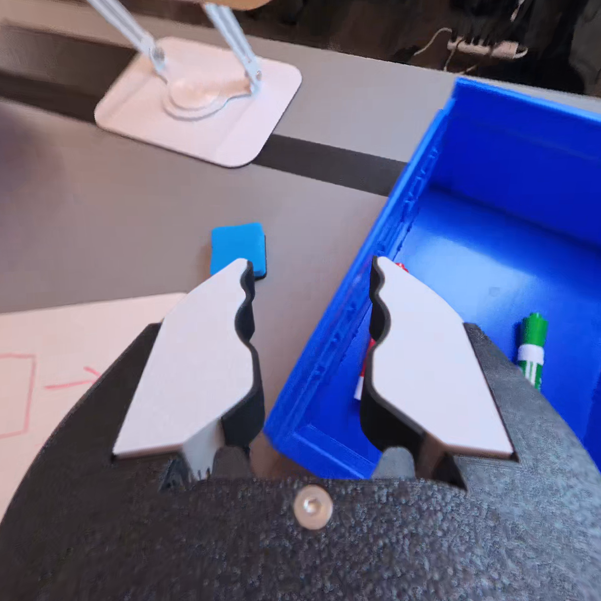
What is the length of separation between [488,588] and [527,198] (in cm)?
32.1

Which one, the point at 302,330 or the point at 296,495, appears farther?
the point at 302,330

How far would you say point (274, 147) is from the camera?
0.355 m

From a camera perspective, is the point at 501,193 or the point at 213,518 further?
the point at 501,193

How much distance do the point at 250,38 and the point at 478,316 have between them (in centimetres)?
45.3

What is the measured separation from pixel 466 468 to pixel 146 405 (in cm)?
6.5

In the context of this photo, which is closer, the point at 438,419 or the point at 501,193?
the point at 438,419

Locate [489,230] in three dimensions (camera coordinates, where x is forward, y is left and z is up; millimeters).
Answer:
(294, -181, 68)

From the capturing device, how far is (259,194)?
1.110 feet

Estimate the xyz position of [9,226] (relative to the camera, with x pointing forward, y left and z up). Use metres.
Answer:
(0.359, 0.315, 0.082)

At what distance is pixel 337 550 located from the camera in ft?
0.155

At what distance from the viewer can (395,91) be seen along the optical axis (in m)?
0.361

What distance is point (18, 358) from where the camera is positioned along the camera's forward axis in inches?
12.13

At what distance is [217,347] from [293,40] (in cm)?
186.0

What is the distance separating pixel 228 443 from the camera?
0.073m

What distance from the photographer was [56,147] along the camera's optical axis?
0.389 meters

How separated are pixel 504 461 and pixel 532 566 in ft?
0.058

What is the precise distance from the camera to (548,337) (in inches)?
10.28

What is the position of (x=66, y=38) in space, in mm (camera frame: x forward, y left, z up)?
(455, 336, 381)

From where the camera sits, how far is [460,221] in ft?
0.986

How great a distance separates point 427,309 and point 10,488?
350 mm
